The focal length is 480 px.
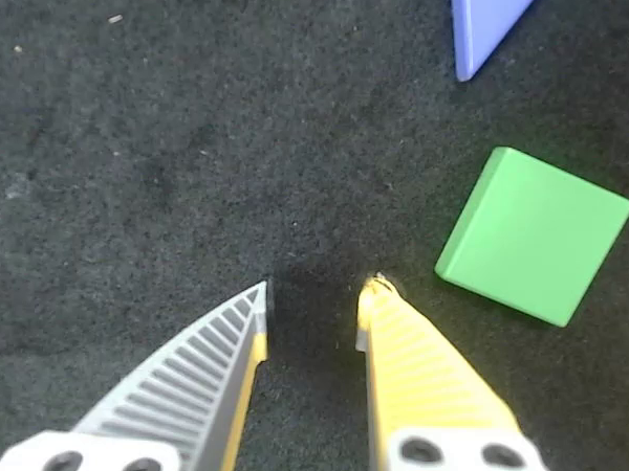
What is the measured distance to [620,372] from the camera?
0.146 m

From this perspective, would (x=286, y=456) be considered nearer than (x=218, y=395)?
No

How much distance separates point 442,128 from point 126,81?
3.43 inches

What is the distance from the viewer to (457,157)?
13.2 cm

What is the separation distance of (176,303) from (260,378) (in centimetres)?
3.5

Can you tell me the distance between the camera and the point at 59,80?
12.8cm

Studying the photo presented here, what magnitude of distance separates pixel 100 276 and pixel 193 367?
6.0 cm

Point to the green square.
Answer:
(535,237)

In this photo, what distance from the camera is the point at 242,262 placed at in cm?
13.9

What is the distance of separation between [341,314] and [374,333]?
35 millimetres

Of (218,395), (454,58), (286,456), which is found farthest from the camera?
(286,456)

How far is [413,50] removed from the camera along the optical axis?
0.126m

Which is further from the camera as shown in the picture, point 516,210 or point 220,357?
point 516,210

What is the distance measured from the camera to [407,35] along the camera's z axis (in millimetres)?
125

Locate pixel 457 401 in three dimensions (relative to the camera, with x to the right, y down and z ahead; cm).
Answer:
(2.6, 3.0, 8.7)

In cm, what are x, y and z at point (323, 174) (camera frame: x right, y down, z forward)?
(0.2, -1.7, 13.4)

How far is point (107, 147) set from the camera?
0.132m

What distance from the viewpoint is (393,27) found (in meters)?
0.124
